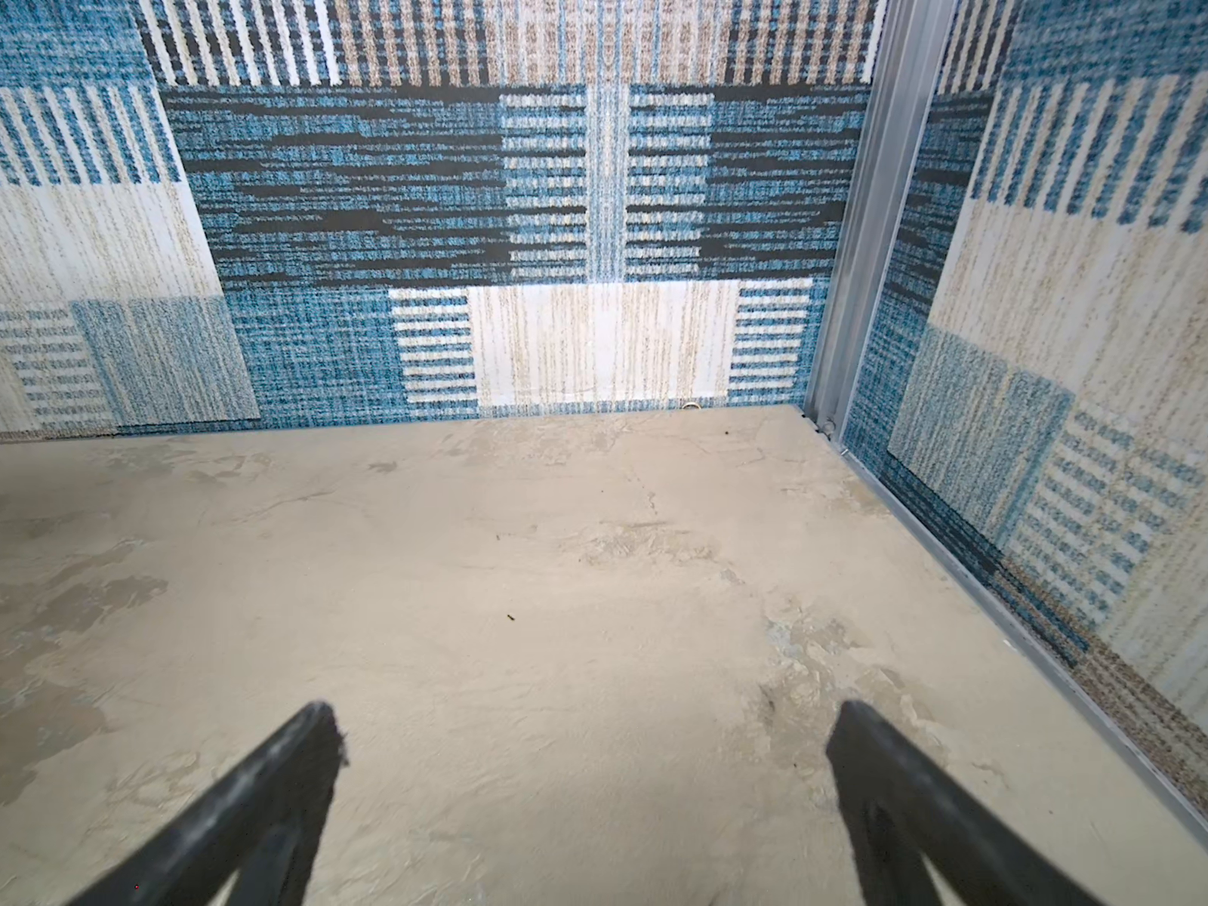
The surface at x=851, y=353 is 43 mm above the table.
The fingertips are 128 mm off the table.
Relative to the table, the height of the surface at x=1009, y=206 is 178 mm.
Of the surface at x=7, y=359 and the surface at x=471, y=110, the surface at x=471, y=110 is higher.
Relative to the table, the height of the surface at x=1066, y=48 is 256 mm.
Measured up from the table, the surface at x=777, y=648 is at 0 mm.
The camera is 219 mm above the table.
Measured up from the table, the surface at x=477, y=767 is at 0 mm.
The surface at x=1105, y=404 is 97 mm above the table.
